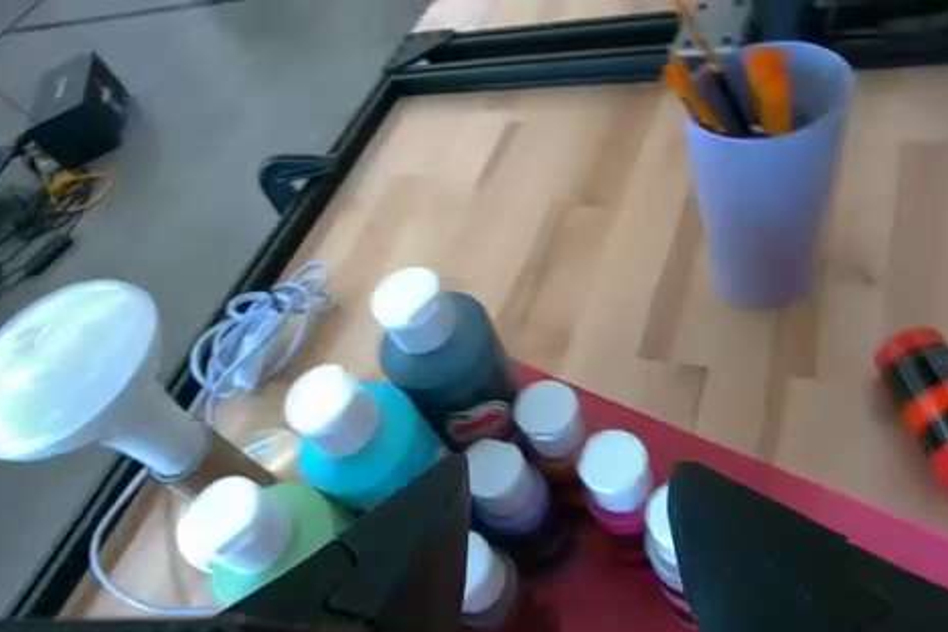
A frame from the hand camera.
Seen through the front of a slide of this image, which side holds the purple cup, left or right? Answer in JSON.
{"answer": "right"}
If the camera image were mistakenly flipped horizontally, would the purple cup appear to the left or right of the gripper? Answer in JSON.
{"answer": "left"}
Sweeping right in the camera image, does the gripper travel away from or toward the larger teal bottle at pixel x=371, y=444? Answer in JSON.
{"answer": "away from"}
